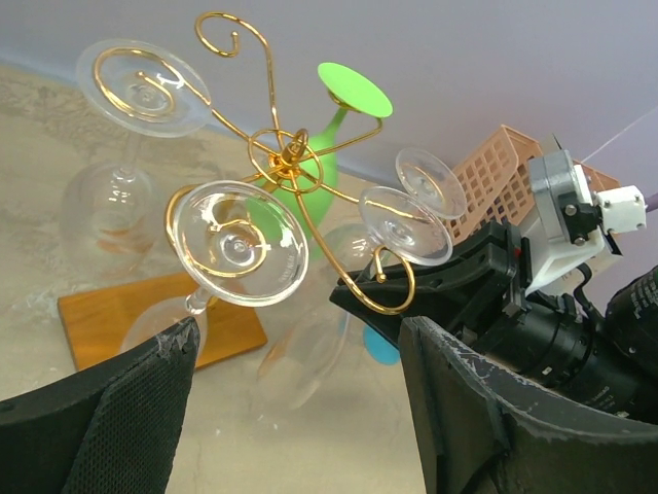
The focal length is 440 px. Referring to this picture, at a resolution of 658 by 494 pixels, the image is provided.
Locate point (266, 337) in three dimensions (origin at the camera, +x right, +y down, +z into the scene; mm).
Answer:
(-80, 116, 569)

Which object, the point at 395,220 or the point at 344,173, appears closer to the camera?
the point at 395,220

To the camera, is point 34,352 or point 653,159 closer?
point 34,352

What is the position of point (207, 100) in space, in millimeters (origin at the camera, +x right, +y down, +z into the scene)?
(-70, -84, 255)

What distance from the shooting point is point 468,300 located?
269mm

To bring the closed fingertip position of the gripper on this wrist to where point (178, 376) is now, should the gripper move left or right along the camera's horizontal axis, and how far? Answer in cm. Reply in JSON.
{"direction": "left", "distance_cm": 3.6}

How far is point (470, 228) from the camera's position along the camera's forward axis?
69.1 cm

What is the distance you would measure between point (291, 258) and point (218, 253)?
0.04 m

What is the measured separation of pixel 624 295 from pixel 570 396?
72 millimetres

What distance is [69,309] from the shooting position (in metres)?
0.47

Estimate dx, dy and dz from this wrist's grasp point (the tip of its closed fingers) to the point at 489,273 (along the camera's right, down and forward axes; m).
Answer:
(0.100, -0.011, 0.107)

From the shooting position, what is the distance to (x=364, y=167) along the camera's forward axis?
0.90 metres

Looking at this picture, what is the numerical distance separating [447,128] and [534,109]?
167 millimetres

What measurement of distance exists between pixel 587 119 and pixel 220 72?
28.16 inches

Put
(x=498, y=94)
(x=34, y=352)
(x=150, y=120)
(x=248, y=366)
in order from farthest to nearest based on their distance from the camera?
(x=498, y=94), (x=248, y=366), (x=34, y=352), (x=150, y=120)

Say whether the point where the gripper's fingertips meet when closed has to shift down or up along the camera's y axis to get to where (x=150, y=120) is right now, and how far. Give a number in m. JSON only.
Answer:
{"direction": "up", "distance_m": 0.092}

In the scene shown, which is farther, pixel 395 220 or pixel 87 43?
pixel 87 43

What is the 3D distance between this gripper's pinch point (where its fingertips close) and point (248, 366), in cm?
43.6

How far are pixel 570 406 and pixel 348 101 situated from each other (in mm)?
325

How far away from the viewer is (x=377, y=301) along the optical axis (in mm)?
308

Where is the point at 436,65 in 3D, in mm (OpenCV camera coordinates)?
(178, -300, 729)

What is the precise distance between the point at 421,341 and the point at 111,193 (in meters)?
0.55

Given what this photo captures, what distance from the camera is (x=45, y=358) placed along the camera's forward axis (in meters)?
0.45

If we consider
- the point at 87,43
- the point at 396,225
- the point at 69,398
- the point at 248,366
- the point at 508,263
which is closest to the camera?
the point at 69,398

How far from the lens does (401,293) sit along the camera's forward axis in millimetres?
297

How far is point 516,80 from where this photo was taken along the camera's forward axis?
77.5 cm

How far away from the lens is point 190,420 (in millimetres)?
487
